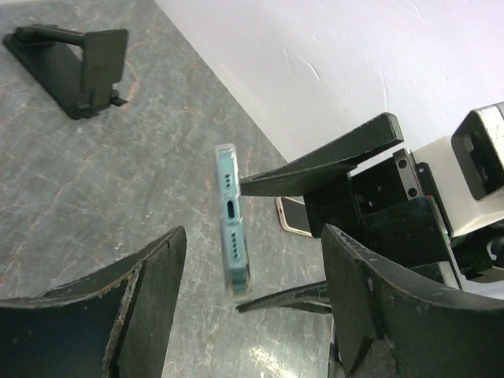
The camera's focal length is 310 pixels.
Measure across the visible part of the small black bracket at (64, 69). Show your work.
True span: about 8.9 cm
Edge pixels: (64, 111), (65, 30)
Span in pixels = sqrt((65 - 64)^2 + (111 - 30)^2) = 81 px
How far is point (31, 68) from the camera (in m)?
0.352
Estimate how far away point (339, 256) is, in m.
0.114
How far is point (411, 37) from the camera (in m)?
0.584
